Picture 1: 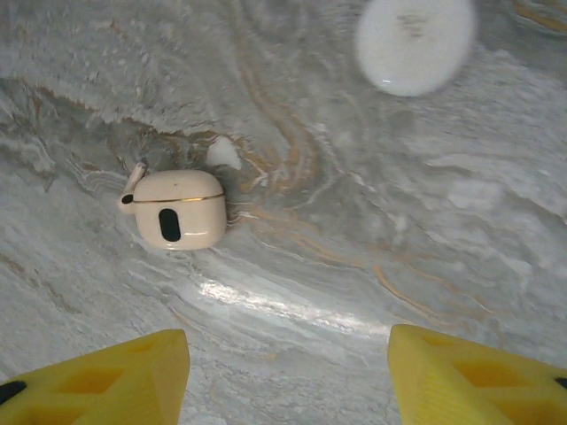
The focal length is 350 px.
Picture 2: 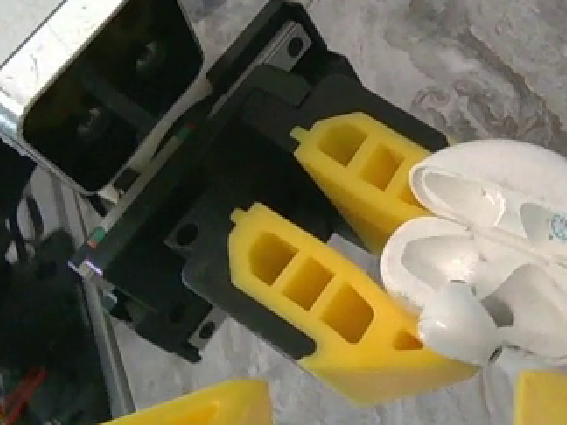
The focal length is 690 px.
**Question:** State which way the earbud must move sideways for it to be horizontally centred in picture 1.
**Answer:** Right.

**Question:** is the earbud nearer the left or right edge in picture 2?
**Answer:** Right.

